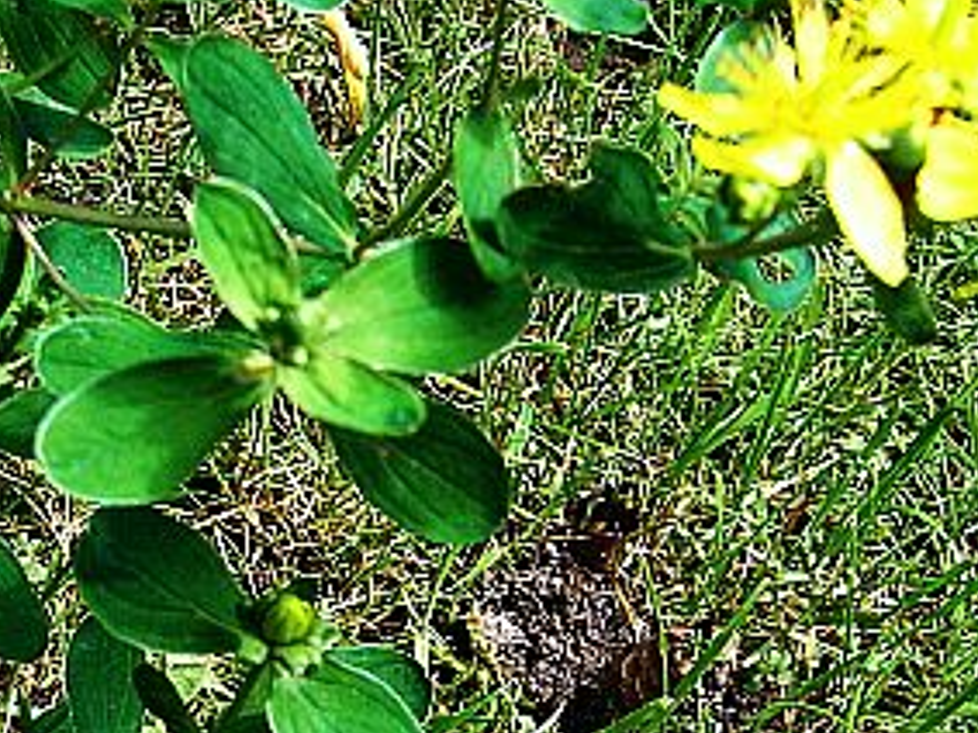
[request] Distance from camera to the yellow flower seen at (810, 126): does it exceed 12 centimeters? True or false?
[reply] true
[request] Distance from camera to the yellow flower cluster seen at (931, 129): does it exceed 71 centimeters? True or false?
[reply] false
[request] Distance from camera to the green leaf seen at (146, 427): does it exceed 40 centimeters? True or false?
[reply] false
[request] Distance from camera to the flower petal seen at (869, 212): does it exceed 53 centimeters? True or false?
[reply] false
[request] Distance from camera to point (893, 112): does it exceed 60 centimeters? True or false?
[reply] false
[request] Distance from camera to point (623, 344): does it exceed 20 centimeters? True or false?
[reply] true
